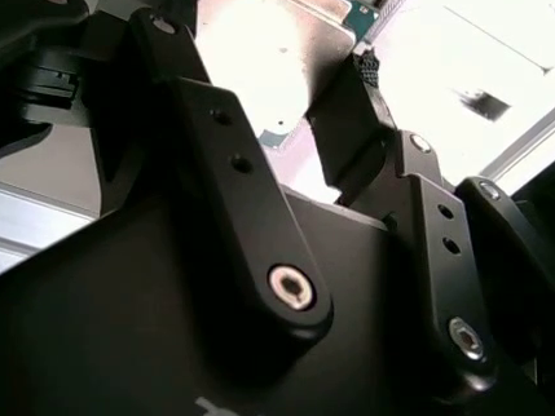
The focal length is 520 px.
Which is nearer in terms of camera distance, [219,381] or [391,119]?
[219,381]

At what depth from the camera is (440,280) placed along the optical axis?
8.9 cm

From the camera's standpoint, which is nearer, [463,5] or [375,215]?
[375,215]

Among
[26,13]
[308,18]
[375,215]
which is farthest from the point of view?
[308,18]

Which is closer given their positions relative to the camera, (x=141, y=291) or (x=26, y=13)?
(x=141, y=291)

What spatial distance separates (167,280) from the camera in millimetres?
74

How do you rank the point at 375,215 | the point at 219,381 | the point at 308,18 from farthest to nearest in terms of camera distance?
the point at 308,18, the point at 375,215, the point at 219,381

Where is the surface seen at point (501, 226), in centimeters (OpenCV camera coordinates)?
(5.1, 0.4, 11.9)

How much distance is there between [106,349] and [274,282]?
0.077 ft

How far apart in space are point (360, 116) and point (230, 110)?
0.059 metres

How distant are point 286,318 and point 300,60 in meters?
0.105

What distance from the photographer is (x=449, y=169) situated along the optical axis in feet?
0.691

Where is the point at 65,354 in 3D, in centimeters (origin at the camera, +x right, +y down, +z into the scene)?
(-2.5, 1.7, 5.9)

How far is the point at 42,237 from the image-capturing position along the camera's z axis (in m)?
0.226

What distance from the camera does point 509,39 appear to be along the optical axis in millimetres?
169

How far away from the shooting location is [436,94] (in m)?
0.184

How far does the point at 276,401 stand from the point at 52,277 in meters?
0.034

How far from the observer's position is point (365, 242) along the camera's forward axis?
0.100 meters

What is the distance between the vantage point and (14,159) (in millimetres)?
187

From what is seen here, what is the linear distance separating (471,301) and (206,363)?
0.159 ft

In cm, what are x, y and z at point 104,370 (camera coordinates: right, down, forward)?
(-2.1, 1.9, 6.0)

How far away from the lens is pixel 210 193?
0.256 ft

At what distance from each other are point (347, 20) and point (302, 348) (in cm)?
10.7
